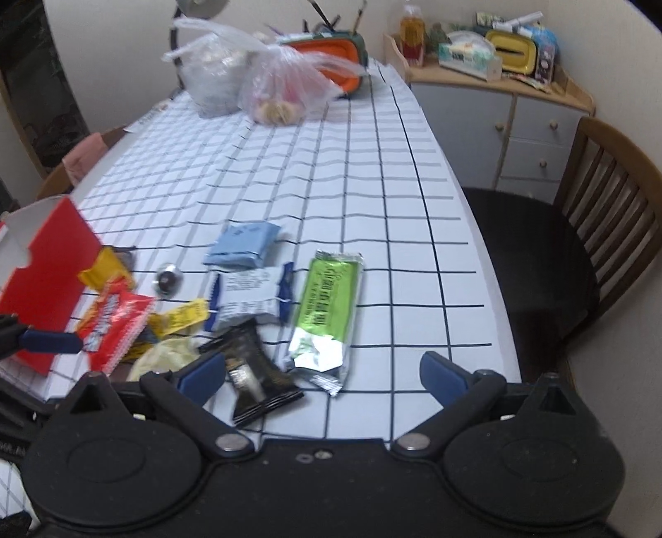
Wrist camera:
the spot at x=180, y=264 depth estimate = 325 mm
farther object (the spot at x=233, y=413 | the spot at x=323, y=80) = the spot at x=323, y=80
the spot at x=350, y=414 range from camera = 210 mm
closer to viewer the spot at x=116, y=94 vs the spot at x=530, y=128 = the spot at x=530, y=128
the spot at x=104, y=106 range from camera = 874 mm
